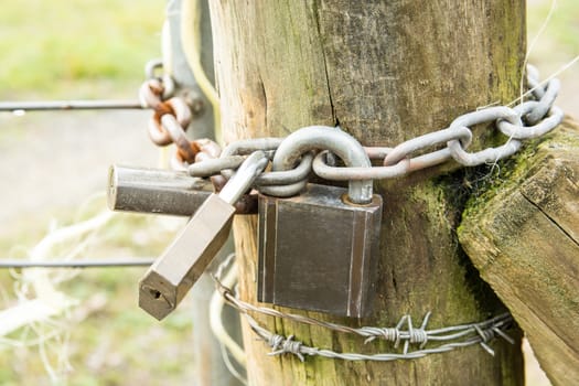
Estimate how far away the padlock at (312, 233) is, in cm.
81.6
